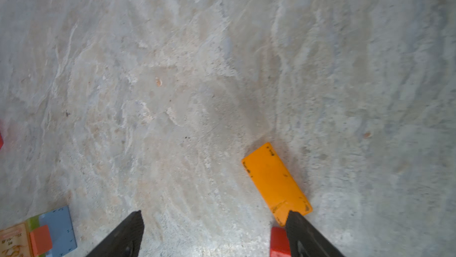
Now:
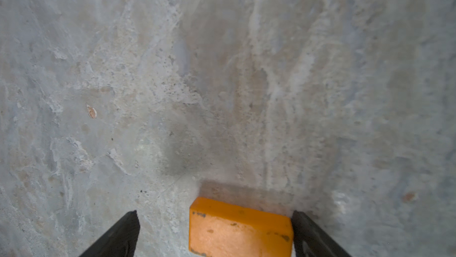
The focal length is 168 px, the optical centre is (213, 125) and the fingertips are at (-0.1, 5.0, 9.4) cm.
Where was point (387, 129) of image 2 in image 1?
[353, 91]
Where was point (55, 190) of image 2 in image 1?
[118, 139]
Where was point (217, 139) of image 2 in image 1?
[245, 99]
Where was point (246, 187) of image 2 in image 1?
[262, 131]
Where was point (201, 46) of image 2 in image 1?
[240, 41]
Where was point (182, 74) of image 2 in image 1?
[226, 58]
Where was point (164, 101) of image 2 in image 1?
[211, 75]
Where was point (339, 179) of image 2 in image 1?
[324, 124]
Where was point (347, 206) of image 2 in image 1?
[329, 142]
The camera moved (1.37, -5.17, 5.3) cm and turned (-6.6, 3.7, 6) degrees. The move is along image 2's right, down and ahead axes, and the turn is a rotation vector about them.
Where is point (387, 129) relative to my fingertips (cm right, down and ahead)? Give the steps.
Same point in image 1: (353, 91)
Lens distortion: small
With the camera's turn undone = (353, 91) rotated by (6.6, -3.7, -6) degrees = (335, 59)
Shift in y = 59 - 129 = -70 px
Pixels from centre = 59 - 125 = -66 px
Depth = (focal length × move down - pixels from centre × move ahead) / shift = (168 × (-5.17) - (-66) × 5.3) / (-70) = (-868.56 - (-349.8)) / (-70) = -518.76 / (-70) = 7.4 cm
Right of the camera = (x - centre x) × depth / focal length = (387 - 213) × 7.4 / 168 = 7.7 cm
Down from the camera = (y - centre y) × depth / focal length = (129 - 125) × 7.4 / 168 = 0.2 cm
From the fingertips = (right, down, depth) - fingertips = (7.7, 0.2, 7.4) - (-0.1, 5.0, 9.4) = (7.8, -4.8, -2.0) cm
Between the fingers? no
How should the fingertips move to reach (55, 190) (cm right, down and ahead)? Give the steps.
Same point in image 1: (118, 139)
Lens distortion: small
With the camera's turn undone = (118, 139) rotated by (6.6, -3.7, -6) degrees = (105, 131)
Shift in y = 131 - 190 = -59 px
Pixels from centre = 131 - 125 = 6 px
Depth = (focal length × move down - pixels from centre × move ahead) / shift = (168 × (-5.17) - 6 × 5.3) / (-59) = (-868.56 - 31.8) / (-59) = -900.36 / (-59) = 15.3 cm
Right of the camera ≈ -14.4 cm
Down from the camera ≈ 5.4 cm
From the fingertips = (right, down, depth) - fingertips = (-14.4, 5.4, 15.3) - (-0.1, 5.0, 9.4) = (-14.3, 0.4, 5.9) cm
Between the fingers? no
